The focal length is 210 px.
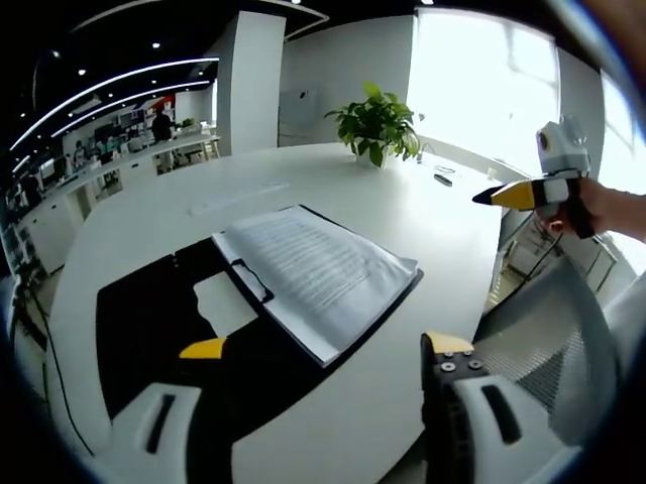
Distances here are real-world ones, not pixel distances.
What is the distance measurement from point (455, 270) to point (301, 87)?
12.131 ft

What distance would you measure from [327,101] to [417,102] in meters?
1.380

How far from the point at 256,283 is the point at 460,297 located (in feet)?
0.994

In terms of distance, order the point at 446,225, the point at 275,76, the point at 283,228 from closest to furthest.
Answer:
1. the point at 283,228
2. the point at 446,225
3. the point at 275,76

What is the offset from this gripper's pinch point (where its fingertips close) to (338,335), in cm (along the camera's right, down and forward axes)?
(1.1, 4.2, 9.8)

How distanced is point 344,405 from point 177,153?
4.565 m

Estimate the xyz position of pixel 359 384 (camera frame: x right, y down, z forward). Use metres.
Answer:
(0.034, 0.142, 0.175)

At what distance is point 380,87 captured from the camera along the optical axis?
6.854 feet

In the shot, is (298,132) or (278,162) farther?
(298,132)

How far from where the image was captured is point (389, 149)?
81.3cm

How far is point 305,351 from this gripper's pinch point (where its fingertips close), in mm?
106

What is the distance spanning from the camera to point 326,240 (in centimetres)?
36.2

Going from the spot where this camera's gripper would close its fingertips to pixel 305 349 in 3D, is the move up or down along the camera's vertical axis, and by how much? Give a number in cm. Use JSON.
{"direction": "down", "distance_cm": 5.4}

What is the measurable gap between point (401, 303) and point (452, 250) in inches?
8.08

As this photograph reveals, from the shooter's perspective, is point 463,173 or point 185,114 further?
point 185,114

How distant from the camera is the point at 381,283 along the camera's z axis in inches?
11.00

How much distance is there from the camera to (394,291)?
26.8cm

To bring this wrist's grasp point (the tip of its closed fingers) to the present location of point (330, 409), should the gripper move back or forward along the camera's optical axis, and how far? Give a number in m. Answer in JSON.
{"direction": "forward", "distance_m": 0.037}

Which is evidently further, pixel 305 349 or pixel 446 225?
pixel 446 225

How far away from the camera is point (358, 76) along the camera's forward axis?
219.7cm

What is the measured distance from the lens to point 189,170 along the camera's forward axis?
0.765m

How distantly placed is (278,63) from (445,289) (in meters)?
3.236

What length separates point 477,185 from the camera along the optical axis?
0.939m

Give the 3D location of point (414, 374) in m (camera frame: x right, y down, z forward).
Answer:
(0.095, 0.142, 0.181)

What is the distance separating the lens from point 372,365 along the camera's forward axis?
0.194 metres

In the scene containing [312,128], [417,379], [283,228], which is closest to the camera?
[417,379]

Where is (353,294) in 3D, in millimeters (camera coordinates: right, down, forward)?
(36, 67, 263)
